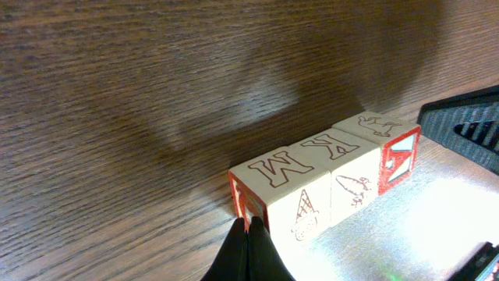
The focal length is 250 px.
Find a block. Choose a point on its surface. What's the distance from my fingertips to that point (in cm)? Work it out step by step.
Where the fingertips would meet: pixel (247, 230), depth: about 9.5 cm
Block: pixel (394, 133), depth: about 11.7 cm
Forward = object depth - fingertip depth = 11.7 - 9.5 = 2.2 cm
Right of the fingertips: about 6.8 cm
Down from the fingertips: about -3.7 cm
Straight-line distance = sqrt(forward^2 + right^2 + down^2) = sqrt(2.2^2 + 6.8^2 + (-3.7)^2) = 8.0 cm
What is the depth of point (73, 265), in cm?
8.9
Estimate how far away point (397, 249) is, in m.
0.239
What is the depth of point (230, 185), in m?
0.112
